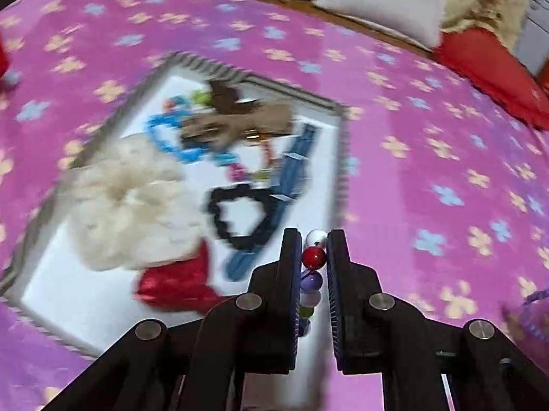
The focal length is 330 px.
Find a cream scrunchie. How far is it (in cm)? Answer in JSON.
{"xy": [135, 214], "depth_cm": 20.9}
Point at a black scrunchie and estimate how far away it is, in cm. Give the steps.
Pixel: (220, 195)
Edges: (208, 211), (272, 221)
Apparent size = sqrt((272 - 208)^2 + (221 - 211)^2) = 65 px
Physical size: about 5.6 cm
Depth = focal length * physical size / apparent size = 330 * 5.6 / 65 = 28.4 cm
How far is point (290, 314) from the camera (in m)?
0.077
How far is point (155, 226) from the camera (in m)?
0.208
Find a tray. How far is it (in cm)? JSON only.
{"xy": [76, 305], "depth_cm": 17.2}
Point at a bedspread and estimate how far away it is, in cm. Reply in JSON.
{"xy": [490, 212], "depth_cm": 40.4}
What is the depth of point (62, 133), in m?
0.264
